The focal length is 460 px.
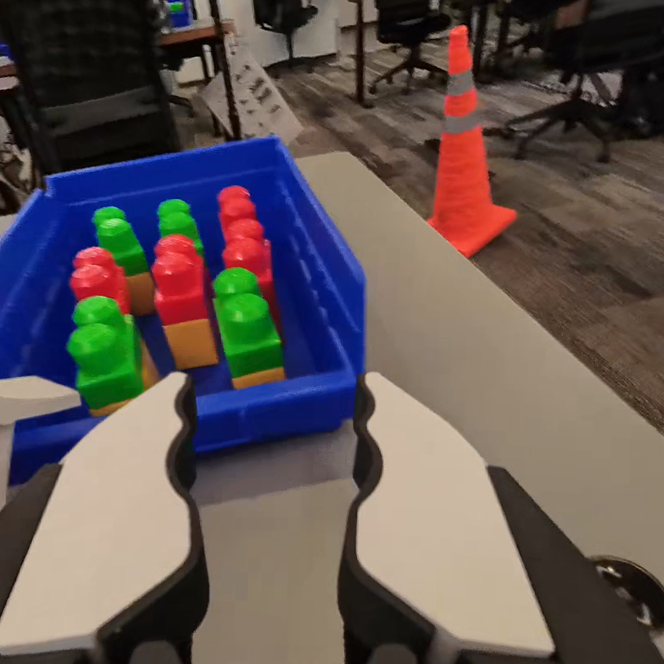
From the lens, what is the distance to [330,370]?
0.913 ft

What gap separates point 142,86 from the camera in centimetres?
174.2

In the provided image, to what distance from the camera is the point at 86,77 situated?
1.626 meters

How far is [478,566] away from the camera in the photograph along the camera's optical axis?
0.069 meters

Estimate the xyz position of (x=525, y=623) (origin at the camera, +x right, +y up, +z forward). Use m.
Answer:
(0.027, -0.041, 0.061)

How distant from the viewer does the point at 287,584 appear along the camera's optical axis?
0.193 metres

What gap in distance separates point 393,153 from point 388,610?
3.278 metres

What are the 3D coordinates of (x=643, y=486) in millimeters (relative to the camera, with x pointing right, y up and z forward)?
(151, -80, 235)

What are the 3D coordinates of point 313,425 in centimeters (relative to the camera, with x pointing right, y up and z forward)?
(-1.2, -5.4, 24.5)

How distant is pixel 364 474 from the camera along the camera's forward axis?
103mm

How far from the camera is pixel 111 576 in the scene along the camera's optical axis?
6.0cm

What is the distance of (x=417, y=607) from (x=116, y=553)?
0.047 meters

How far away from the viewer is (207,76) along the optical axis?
4239 millimetres

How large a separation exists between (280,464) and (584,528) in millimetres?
154

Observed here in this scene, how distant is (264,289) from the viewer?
1.014 feet
